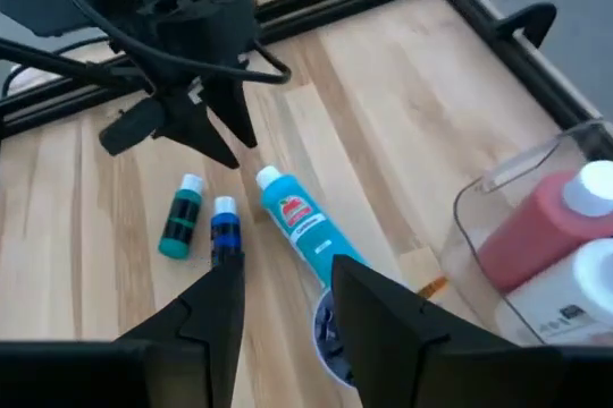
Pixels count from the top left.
### To place the blue bottle at (318, 241) at the white bottle at (565, 300), which direction across the image would it travel, left or right?
right

### Could you check if the blue bottle at (318, 241) is to the left or right of the red bottle at (563, 217) in this image?
left

### Seen from the camera, does the white bottle at (565, 300) have to move closer or farther to get over to the blue bottle at (318, 241)?
farther

### For the white bottle at (565, 300) to reach the red bottle at (563, 217), which vertical direction in the image does it need to move?
up

### is the blue bottle at (318, 241) farther from the camera than the red bottle at (563, 217) or closer? one word please
farther

